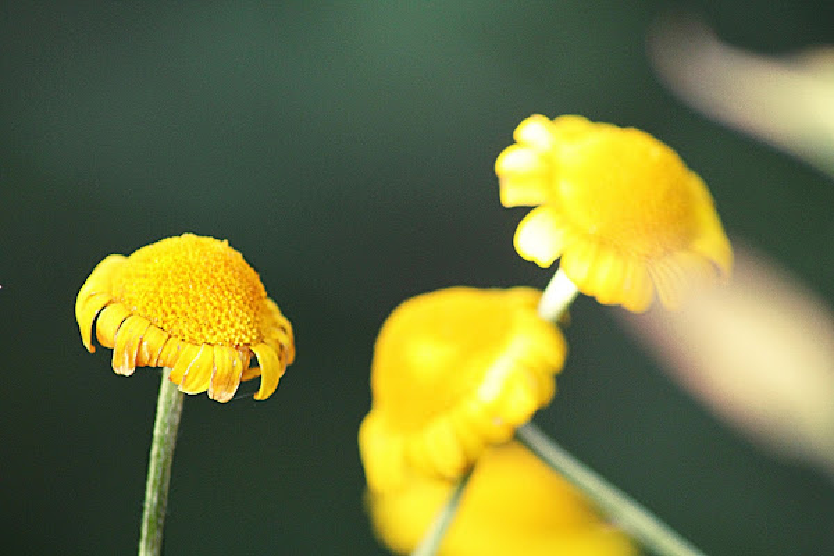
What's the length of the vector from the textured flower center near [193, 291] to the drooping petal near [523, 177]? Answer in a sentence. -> The textured flower center near [193, 291] and the drooping petal near [523, 177] sit about 40 millimetres from each other.
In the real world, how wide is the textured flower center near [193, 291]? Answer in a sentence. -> From the image, the width of the textured flower center near [193, 291] is estimated at 13 millimetres.
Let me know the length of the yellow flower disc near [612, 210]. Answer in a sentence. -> At its longest, the yellow flower disc near [612, 210] measures roughly 27 millimetres.
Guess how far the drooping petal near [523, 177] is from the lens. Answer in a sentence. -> The drooping petal near [523, 177] has a depth from the camera of 144 millimetres.
